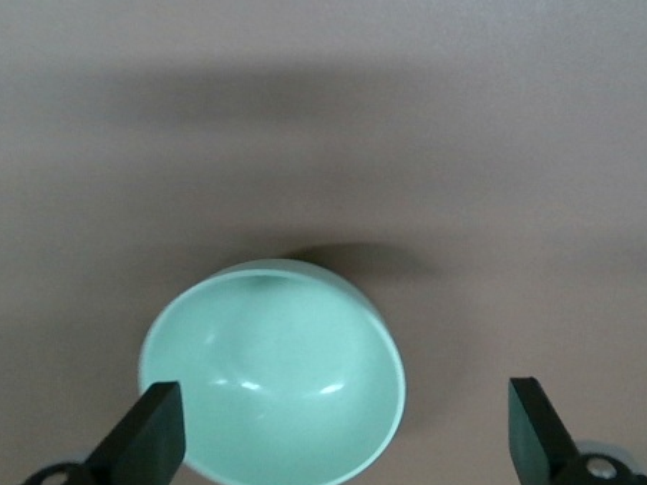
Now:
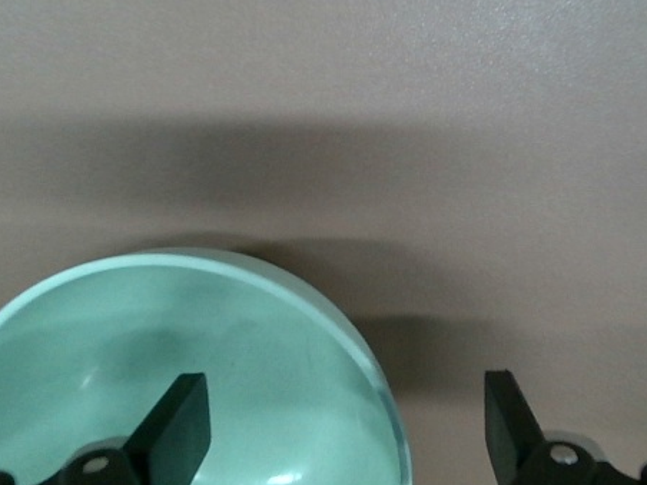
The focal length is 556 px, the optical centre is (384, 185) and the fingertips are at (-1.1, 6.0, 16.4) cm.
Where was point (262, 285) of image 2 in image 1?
[307, 280]
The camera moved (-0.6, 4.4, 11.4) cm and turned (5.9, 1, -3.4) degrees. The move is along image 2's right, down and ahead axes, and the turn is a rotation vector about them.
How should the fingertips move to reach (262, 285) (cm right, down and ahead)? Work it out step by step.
Same point in image 1: (307, 280)
Lens distortion: small
Without the rotation = (307, 280) rotated by (-5.9, -1, 3.4) degrees = (288, 335)
Disparity in y = 335 − 285 = 50 px
Pixels from centre = 335 − 185 = 150 px
Depth = (focal length × move down − pixels from centre × move ahead) ÷ disparity = (556 × 4.4 − 150 × 11.4) ÷ 50 = (2446.4 − 1710) ÷ 50 = 736.4 ÷ 50 = 14.7 cm
Right of the camera = (x − centre x) × depth ÷ focal length = (262 − 384) × 14.7 ÷ 556 = -3.2 cm
Down from the camera = (y − centre y) × depth ÷ focal length = (285 − 185) × 14.7 ÷ 556 = 2.6 cm
From the fingertips = (right, down, depth) − fingertips = (-3.2, 2.6, 14.7) − (-1.1, 6.0, 16.4) = (-2.1, -3.4, -1.7) cm
Between the fingers? no
